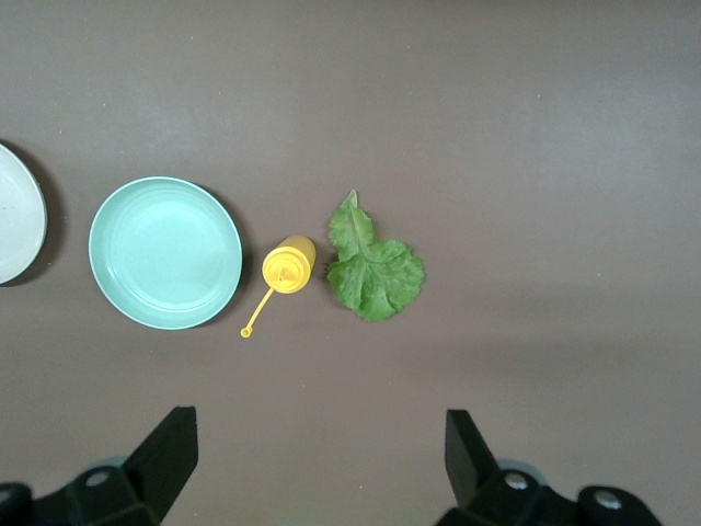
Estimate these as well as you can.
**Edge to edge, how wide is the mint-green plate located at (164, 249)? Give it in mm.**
Best guess: 198 mm.

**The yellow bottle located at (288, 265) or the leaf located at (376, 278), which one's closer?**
The yellow bottle sits closer.

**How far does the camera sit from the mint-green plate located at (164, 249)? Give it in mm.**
Roughly 559 mm.

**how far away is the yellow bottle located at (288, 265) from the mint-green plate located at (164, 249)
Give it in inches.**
Best guess: 9.5 in.

